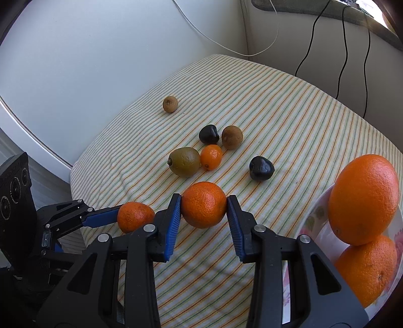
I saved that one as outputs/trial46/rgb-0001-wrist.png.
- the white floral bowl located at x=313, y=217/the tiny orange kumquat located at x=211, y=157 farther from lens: The tiny orange kumquat
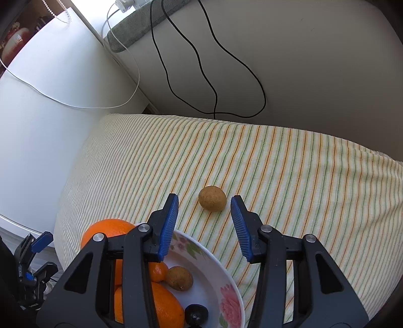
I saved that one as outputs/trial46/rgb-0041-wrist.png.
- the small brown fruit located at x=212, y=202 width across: 1.1 inches
